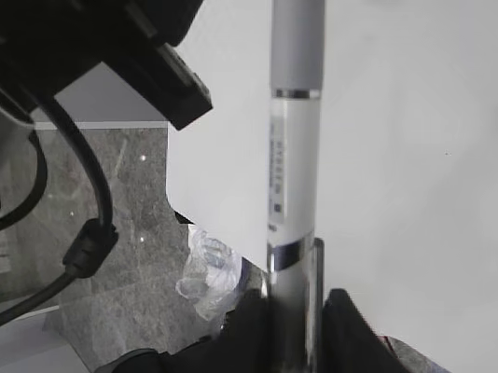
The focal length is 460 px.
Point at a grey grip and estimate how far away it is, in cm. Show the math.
Pixel: (297, 19)
Edges: (271, 43), (323, 45)
Apparent size = √((323 - 271)² + (45 - 43)²) = 52 px
Actual size ≈ 1.1 cm
Distance = focal length · actual size / apparent size = 460 · 1.1 / 52 = 9.7 cm
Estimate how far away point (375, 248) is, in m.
0.45
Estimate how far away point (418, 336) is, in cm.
42.8
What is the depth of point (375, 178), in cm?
43.8
